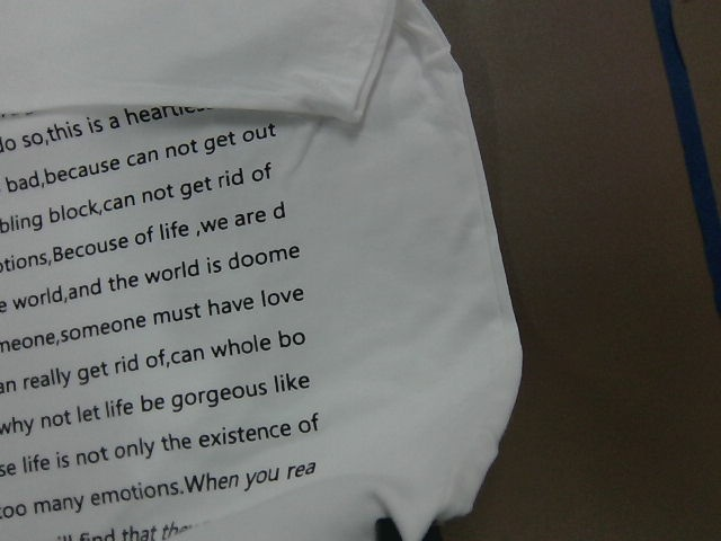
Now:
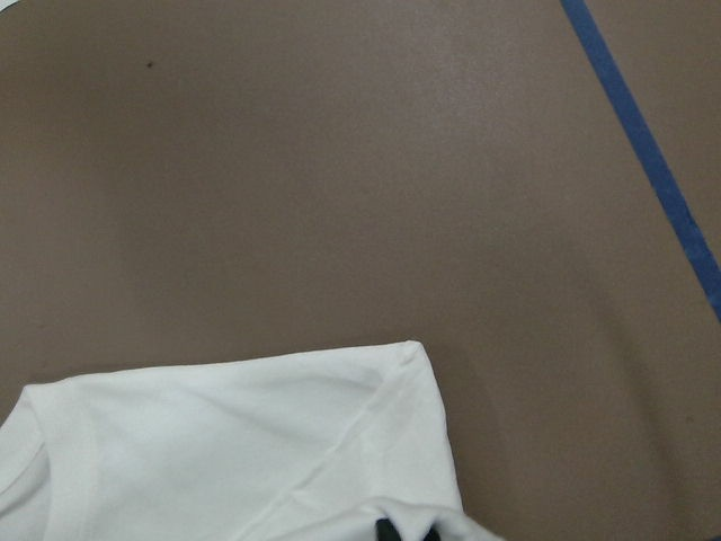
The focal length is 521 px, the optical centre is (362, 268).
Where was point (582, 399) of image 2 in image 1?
out of view
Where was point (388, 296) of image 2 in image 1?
out of view
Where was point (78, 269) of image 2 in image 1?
out of view
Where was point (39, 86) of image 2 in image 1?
out of view
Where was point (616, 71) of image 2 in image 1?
out of view
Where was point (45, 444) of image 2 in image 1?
out of view
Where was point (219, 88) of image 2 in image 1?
out of view
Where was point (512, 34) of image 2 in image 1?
out of view
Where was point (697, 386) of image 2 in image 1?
out of view
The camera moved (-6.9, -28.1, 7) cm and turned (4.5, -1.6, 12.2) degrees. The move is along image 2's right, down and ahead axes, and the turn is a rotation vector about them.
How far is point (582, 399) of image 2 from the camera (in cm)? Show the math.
Same point in image 1: out of view, so can't triangulate
Estimated depth ≈ 22.8 cm
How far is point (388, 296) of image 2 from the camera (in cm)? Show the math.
Same point in image 1: out of view, so can't triangulate
Estimated depth ≈ 24.9 cm
